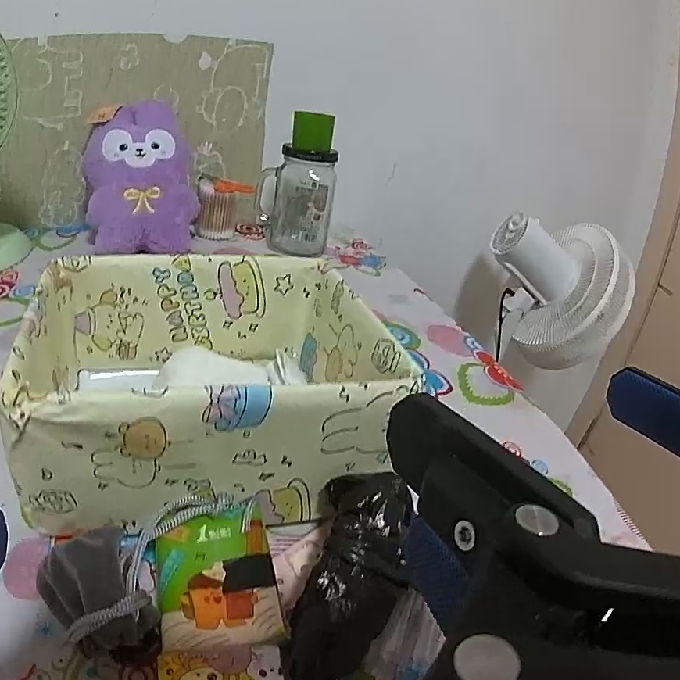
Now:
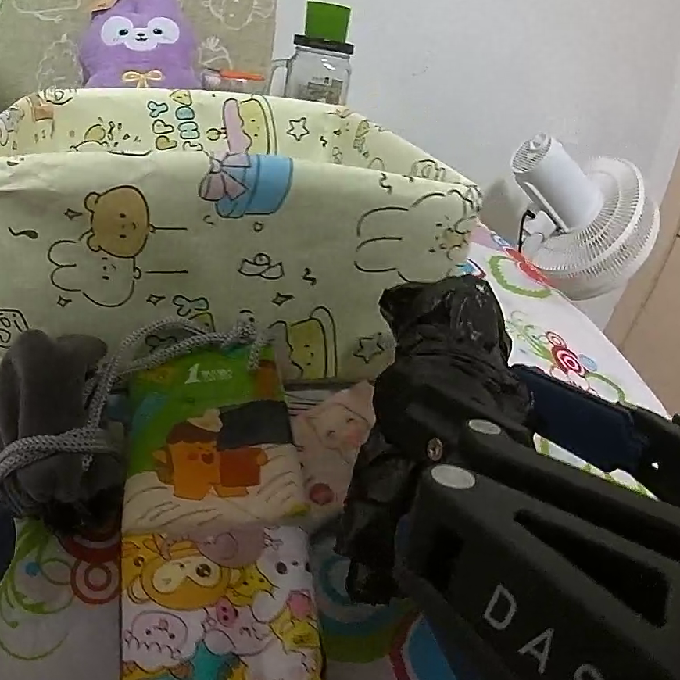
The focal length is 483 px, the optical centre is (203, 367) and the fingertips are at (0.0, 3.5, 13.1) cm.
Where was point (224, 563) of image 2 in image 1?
[225, 671]
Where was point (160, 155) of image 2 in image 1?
[174, 396]
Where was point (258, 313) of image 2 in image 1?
[248, 486]
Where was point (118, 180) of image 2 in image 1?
[143, 414]
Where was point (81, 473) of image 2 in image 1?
[135, 625]
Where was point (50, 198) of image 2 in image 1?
[92, 426]
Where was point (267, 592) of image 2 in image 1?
out of view
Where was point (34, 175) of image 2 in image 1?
[80, 411]
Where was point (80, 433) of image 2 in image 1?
[128, 600]
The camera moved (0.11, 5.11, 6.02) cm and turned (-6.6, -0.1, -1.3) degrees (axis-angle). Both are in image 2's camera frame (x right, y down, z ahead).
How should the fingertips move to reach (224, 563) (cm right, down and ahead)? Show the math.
Match in image 1: (225, 671)
Lens distortion: too large to triangulate
Depth by eye ≈ 11.9 cm
Right of the camera ≈ 0.6 cm
Down from the camera ≈ 5.1 cm
From the fingertips = (right, down, depth) - fingertips = (0.6, 5.1, 11.9) - (0.0, 3.5, 13.1) = (0.6, 1.6, -1.2) cm
Between the fingers? maybe
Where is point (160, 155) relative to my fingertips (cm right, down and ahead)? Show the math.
Match in image 1: (174, 396)
Lens distortion: large, but it mostly cancels out here
Corrected for the turn = (174, 396) rotated by (6.6, 0.1, 1.3) degrees = (175, 340)
Shift in y = 340 - 155 = 185 px
Pixels from centre = 340 - 367 = -27 px
Depth = (focal length × move down - pixels from centre × move ahead) / shift = (483 × 5.11 - (-27) × 6.02) / 185 = (2468.13 - (-162.54)) / 185 = 2630.67 / 185 = 14.2 cm
Right of the camera ≈ -1.3 cm
Down from the camera ≈ -6.7 cm
From the fingertips = (right, down, depth) - fingertips = (-1.3, -6.7, 14.2) - (0.0, 3.5, 13.1) = (-1.3, -10.2, 1.1) cm
Between the fingers? no
